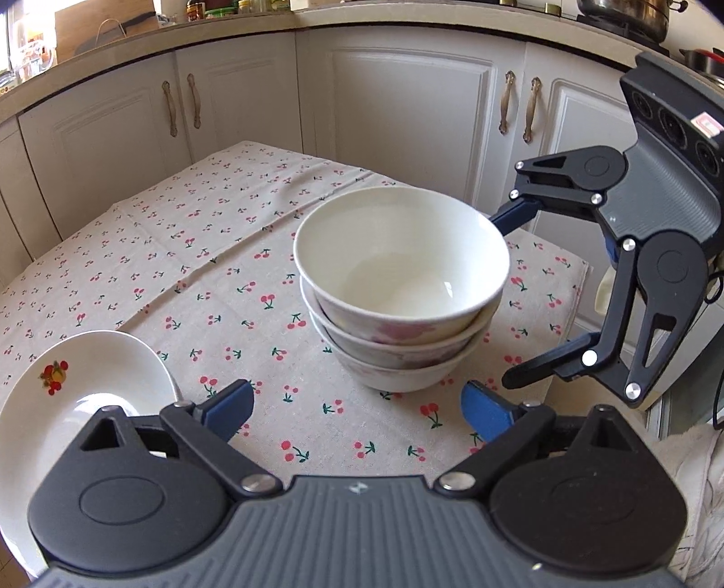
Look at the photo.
- Please compute the straight-line distance between the cherry-print tablecloth seen at column 203, row 253 and the point at column 141, row 115. (in m) Number only.
= 0.538
- Next: depth of the point at column 547, row 101 minus depth of the point at column 639, row 389. (in m) Number only.
= 0.392
- Find the depth of the cherry-print tablecloth seen at column 203, row 253. (in m) Number only.
= 0.324
